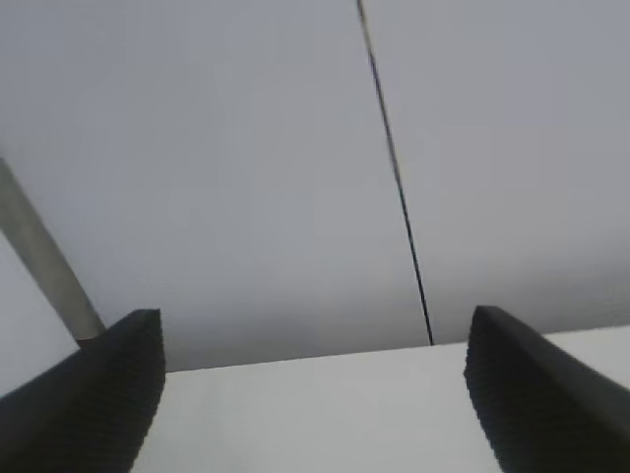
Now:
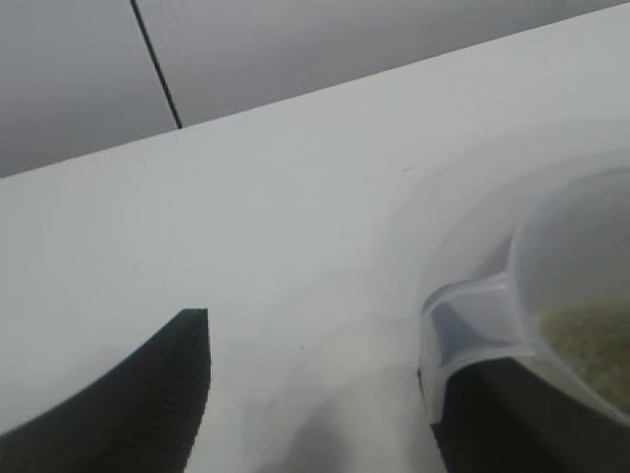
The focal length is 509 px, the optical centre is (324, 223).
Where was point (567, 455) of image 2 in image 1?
on the gripper
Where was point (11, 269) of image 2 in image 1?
[338, 427]
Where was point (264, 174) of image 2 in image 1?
hidden
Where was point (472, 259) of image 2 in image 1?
out of view
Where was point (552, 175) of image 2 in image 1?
out of view
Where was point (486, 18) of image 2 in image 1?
out of view
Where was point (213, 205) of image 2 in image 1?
[458, 413]
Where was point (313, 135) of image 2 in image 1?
hidden
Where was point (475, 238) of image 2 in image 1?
out of view
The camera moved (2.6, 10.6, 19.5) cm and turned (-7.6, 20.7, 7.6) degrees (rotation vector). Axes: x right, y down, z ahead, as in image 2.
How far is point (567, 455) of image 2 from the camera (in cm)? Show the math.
In image 1: it moves with the camera, so can't triangulate
Depth ≈ 6.4 cm
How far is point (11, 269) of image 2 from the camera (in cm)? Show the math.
In image 1: (338, 427)
Lens distortion: small
Without the rotation = (338, 427) rotated by (7.6, -20.7, -7.6) degrees = (175, 368)
Disparity in x = 175 - 11 = 164 px
Pixels from centre = 175 - 324 = -149 px
Depth = (focal length * move right - pixels from centre * move ahead) / disparity = (509 * 2.6 - (-149) * 19.5) / 164 = (1323.4 - (-2905.5)) / 164 = 4228.9 / 164 = 25.8 cm
